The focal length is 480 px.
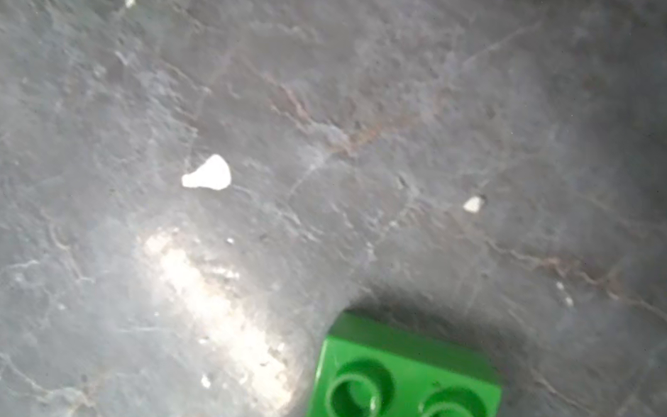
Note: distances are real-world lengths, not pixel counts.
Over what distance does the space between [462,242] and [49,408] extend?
100 mm

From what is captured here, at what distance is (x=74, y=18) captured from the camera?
0.111 metres

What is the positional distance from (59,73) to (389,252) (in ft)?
0.264

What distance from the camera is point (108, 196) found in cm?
10.9

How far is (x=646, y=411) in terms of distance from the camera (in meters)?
0.089

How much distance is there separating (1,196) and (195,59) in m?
0.053

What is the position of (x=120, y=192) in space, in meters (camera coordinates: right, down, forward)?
(-0.046, -0.003, 0.109)

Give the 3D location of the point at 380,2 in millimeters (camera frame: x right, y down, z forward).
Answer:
(10, -38, 99)

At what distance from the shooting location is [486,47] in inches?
3.75

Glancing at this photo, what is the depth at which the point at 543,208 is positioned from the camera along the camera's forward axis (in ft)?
0.305

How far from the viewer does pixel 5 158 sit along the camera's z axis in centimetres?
11.4

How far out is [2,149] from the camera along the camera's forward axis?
11.4 cm

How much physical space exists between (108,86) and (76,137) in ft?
0.043

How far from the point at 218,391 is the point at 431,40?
8.3cm

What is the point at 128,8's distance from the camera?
0.356 feet

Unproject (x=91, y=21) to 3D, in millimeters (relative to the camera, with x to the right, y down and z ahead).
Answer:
(-51, -37, 110)

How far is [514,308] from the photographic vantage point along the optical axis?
0.308ft

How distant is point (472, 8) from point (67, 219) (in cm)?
9.6
